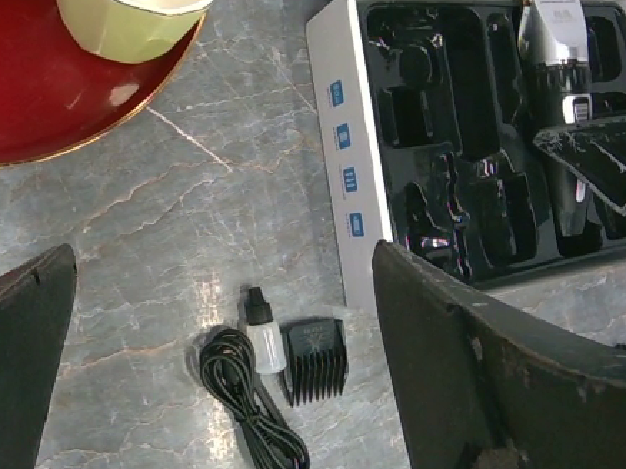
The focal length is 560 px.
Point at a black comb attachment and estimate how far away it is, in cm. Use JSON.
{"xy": [315, 376], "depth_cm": 37.1}
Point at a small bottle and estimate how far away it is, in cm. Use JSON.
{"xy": [265, 333], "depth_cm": 35.5}
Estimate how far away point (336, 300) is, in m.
0.394
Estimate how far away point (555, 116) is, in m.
0.397
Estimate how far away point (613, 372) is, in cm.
6.5
